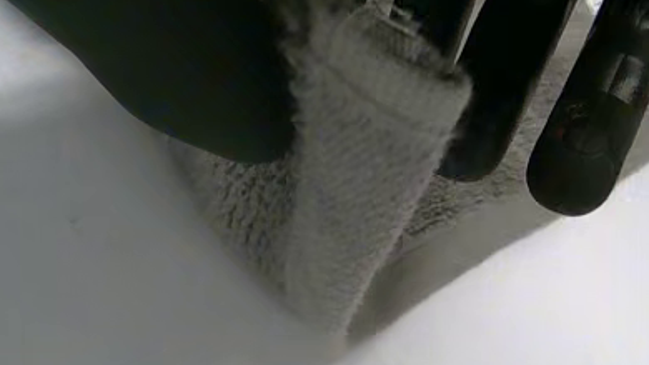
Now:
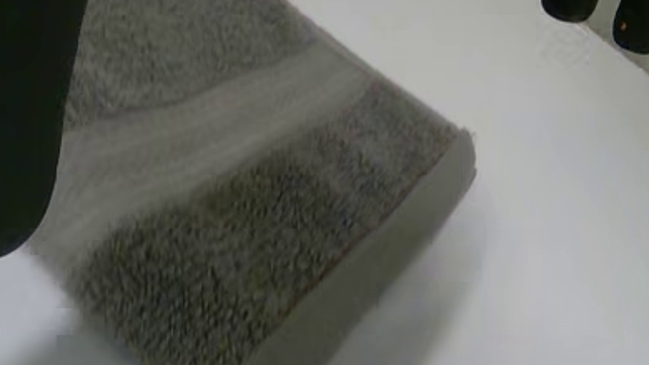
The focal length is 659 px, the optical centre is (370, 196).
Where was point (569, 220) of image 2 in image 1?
out of view
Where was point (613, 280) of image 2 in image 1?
out of view
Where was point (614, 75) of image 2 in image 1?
out of view
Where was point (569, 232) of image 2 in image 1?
out of view
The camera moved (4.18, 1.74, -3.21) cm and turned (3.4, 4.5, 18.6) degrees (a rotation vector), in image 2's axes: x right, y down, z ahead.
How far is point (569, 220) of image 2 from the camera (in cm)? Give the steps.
Match in image 1: out of view, so can't triangulate
Depth by eye ≈ 35.4 cm
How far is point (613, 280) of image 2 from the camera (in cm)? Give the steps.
Match in image 1: out of view, so can't triangulate
Depth by eye ≈ 33.8 cm
